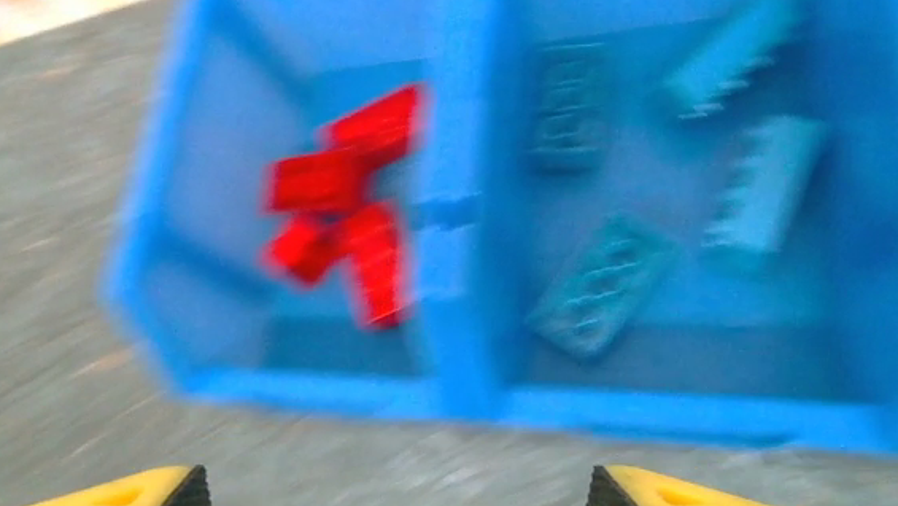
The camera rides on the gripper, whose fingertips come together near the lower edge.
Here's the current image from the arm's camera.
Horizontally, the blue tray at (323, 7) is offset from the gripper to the left.
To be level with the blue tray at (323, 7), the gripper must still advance 32 cm.
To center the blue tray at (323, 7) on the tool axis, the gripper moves 4 cm left and 5 cm up.
